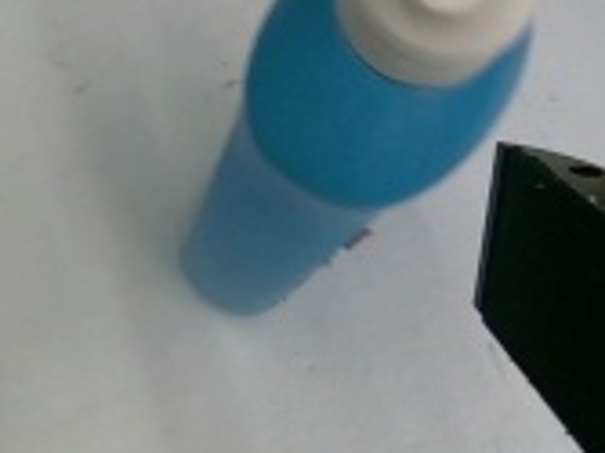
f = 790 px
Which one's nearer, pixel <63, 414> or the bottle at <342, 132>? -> The bottle at <342, 132>
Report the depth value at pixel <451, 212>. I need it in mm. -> 340mm
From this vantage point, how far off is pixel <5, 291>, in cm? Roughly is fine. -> 29cm
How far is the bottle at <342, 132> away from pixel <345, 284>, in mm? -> 174mm
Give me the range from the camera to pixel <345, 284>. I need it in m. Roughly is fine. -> 0.32m
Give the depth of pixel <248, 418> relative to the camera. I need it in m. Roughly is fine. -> 0.30m
